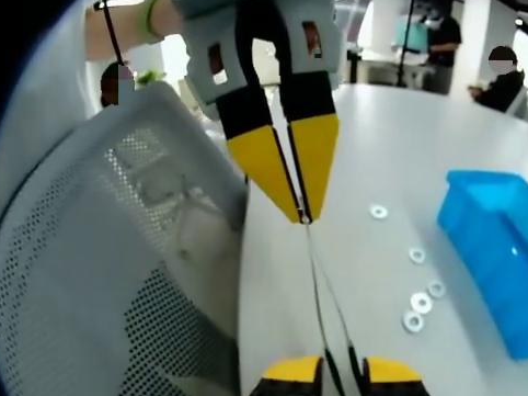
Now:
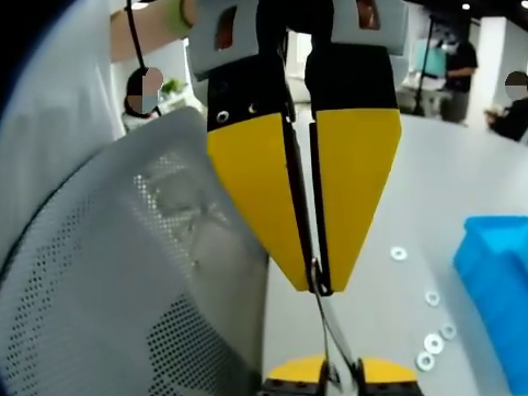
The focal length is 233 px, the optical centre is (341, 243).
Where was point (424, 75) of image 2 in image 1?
[406, 50]
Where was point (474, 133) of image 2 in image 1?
[458, 103]
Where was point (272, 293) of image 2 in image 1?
[248, 258]
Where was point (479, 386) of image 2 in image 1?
[474, 349]
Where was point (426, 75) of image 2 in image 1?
[408, 50]
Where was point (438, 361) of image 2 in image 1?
[427, 321]
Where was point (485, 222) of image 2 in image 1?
[470, 176]
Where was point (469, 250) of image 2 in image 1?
[454, 205]
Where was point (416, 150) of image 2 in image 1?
[397, 117]
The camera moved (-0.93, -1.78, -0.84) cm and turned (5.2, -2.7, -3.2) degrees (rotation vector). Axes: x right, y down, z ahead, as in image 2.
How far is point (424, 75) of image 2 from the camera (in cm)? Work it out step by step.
Same point in image 1: (406, 50)
Lens distortion: too large to triangulate
Depth by eye ≈ 142.2 cm
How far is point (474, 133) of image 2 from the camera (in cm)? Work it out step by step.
Same point in image 1: (458, 103)
Lens distortion: too large to triangulate
Depth by eye ≈ 64.3 cm
